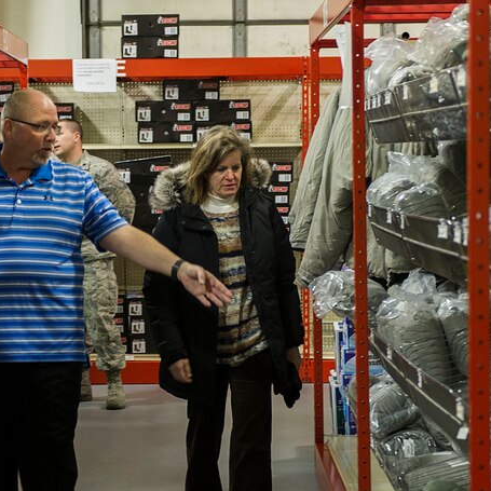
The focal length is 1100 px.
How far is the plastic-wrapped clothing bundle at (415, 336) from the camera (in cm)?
323.8
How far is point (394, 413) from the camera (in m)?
4.074
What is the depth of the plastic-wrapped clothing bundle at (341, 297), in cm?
441.8
